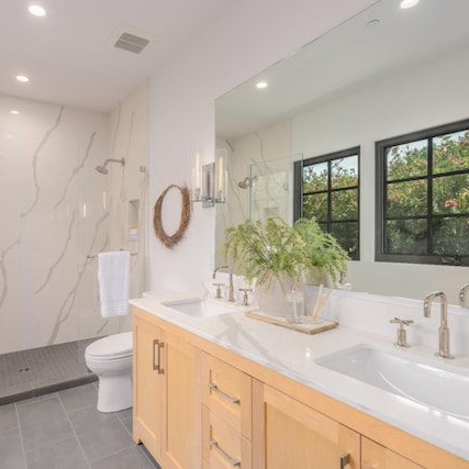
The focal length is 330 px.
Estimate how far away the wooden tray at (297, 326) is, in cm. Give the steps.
Endpoints: (245, 314), (336, 327)
Physical size ≈ 38.6 cm
Size in the image = sqrt((336 - 245)^2 + (327 - 314)^2) = 92 px
Depth = focal length * physical size / size in the image = 330 * 38.6 / 92 = 138.5 cm
